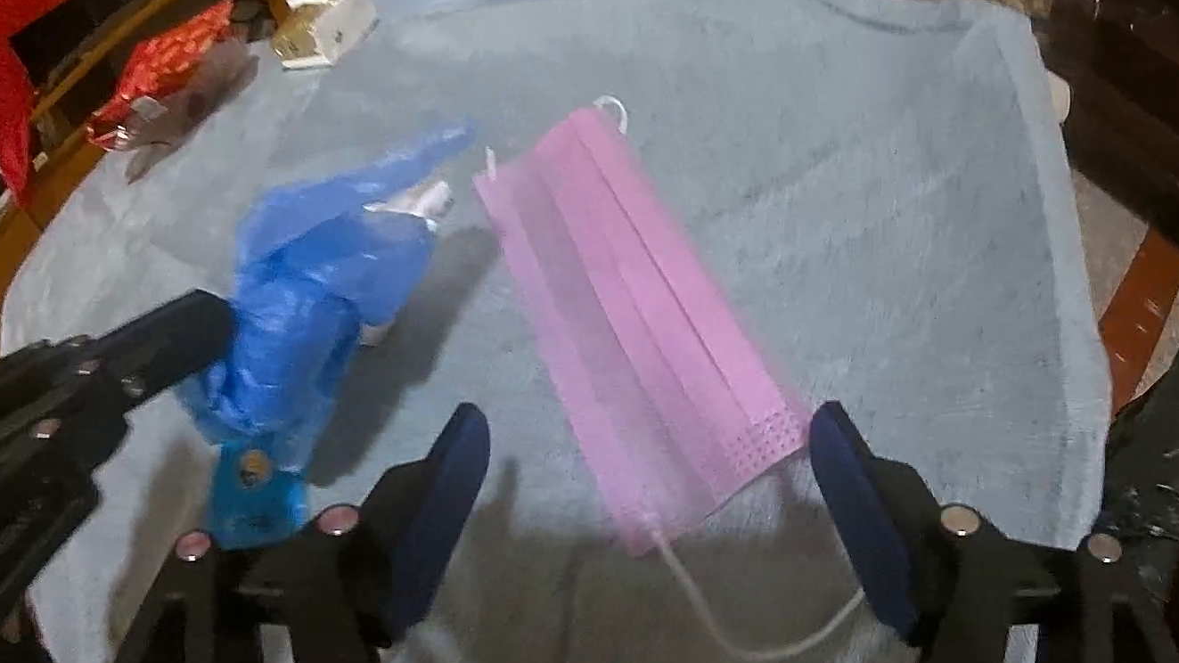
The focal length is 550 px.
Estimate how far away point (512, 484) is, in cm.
15.3
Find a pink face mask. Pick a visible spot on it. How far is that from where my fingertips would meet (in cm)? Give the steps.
Where the fingertips would meet: pixel (655, 426), depth ≈ 12.9 cm
Pink face mask: pixel (641, 307), depth ≈ 18.6 cm
Ahead = object depth - fingertip depth = 18.6 - 12.9 = 5.7 cm
Right of the fingertips ≈ -0.4 cm
Down from the fingertips ≈ -2.5 cm
Total distance = sqrt(ahead^2 + right^2 + down^2) = sqrt(5.7^2 + (-0.4)^2 + (-2.5)^2) = 6.2 cm
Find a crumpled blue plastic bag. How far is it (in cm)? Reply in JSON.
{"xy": [311, 298], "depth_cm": 12.7}
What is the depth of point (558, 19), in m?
0.36
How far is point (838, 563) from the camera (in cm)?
12.2
